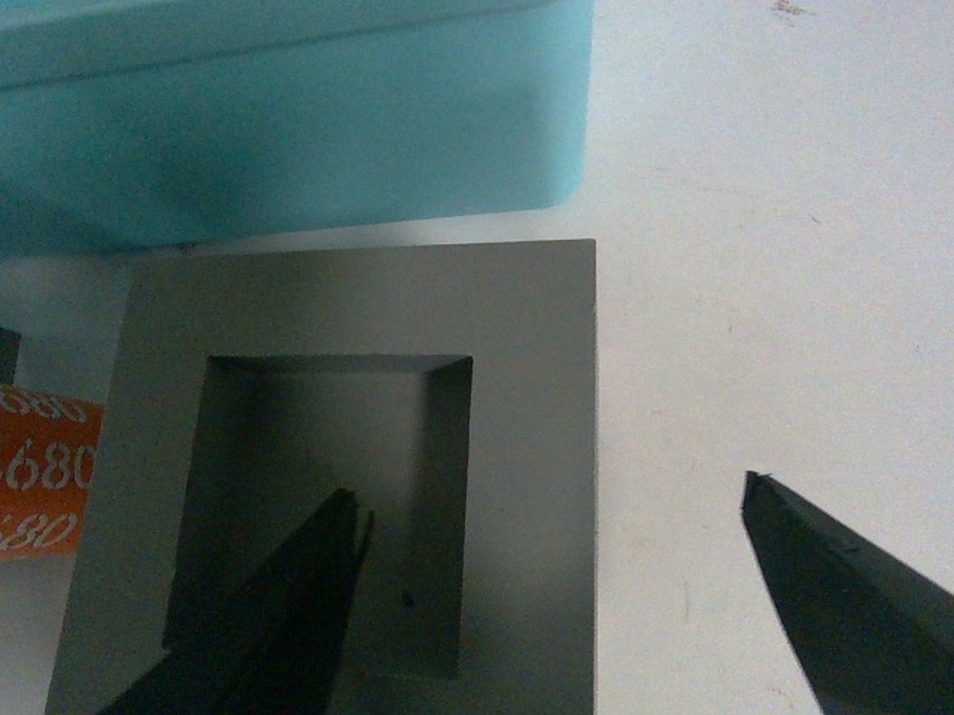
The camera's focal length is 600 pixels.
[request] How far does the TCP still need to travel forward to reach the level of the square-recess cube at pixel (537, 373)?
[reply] Around 0.9cm.
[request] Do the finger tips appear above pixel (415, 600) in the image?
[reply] Yes.
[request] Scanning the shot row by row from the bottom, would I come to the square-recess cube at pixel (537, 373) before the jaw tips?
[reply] No.
